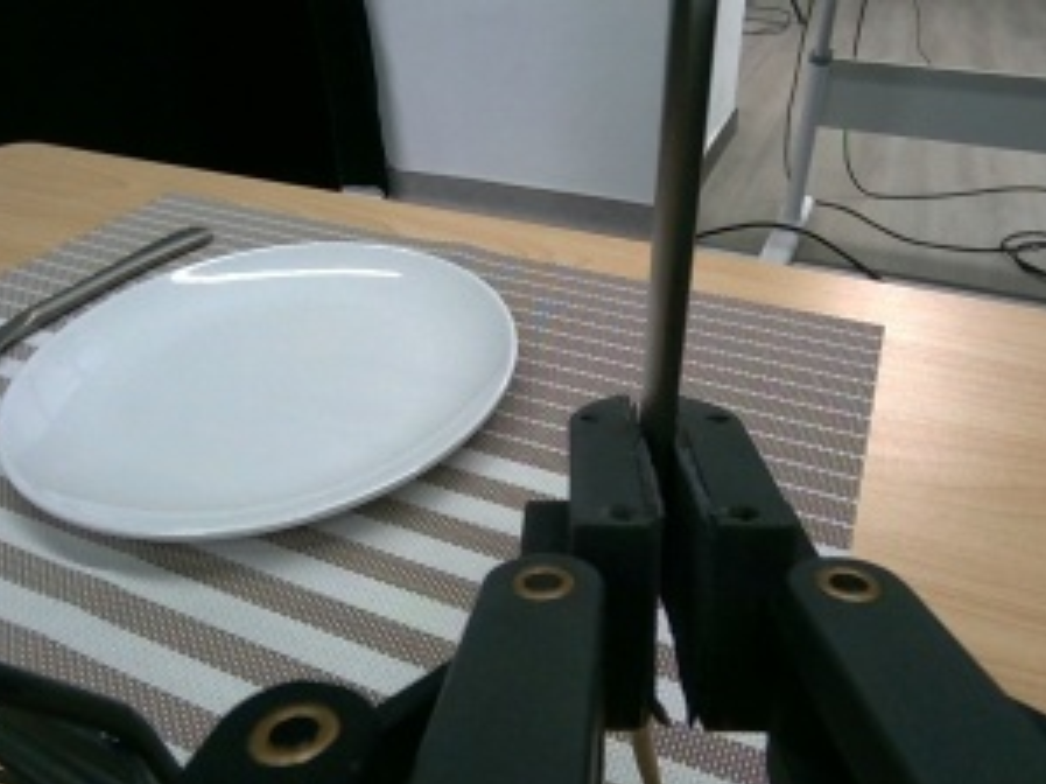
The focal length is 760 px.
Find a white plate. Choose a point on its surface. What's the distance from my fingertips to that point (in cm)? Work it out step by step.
Where the fingertips would meet: at (642, 477), depth ≈ 11.2 cm
White plate: at (278, 376), depth ≈ 33.0 cm
Forward = object depth − fingertip depth = 33.0 − 11.2 = 21.8 cm
Right of the fingertips ≈ -14.1 cm
Down from the fingertips ≈ -2.8 cm
Total distance = √(forward² + right² + down²) = √(21.8² + (-14.1)² + (-2.8)²) = 26.1 cm
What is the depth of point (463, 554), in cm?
25.5
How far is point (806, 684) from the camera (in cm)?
6.7
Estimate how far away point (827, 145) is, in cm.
223.3
